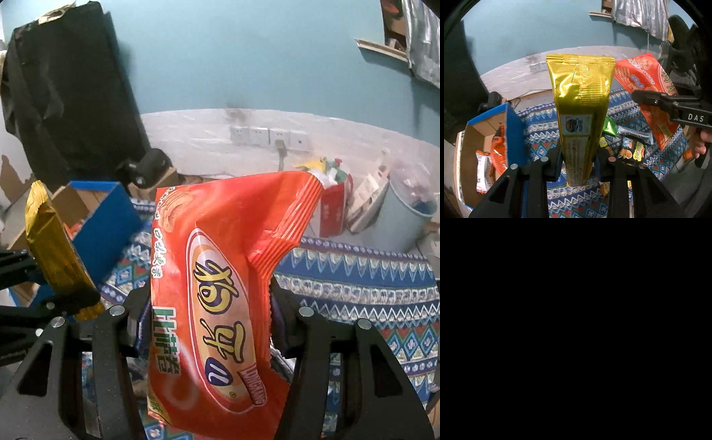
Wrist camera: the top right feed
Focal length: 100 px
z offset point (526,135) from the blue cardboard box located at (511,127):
74 mm
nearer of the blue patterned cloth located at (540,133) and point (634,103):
the blue patterned cloth located at (540,133)
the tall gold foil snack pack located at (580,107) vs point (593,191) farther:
point (593,191)
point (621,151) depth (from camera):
253 mm
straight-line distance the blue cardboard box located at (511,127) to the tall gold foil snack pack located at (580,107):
240 mm
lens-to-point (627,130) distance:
310 mm
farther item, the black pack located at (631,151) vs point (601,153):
the black pack located at (631,151)
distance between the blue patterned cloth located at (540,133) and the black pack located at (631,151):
278 mm
